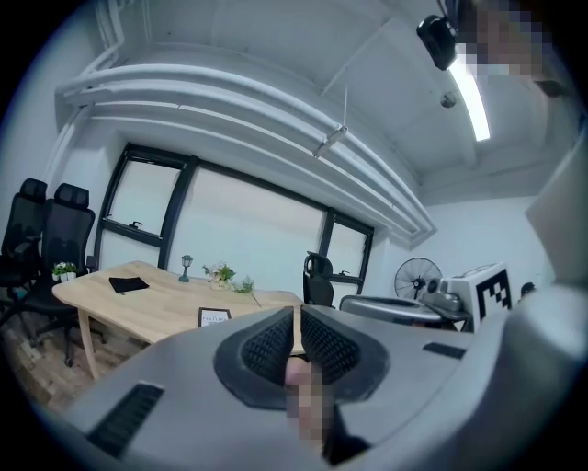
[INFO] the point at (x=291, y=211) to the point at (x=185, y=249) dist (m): 1.21
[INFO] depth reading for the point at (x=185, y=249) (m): 1.13
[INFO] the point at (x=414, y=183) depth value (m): 2.22
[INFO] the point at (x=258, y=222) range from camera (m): 1.43
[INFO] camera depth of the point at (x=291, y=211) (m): 1.59
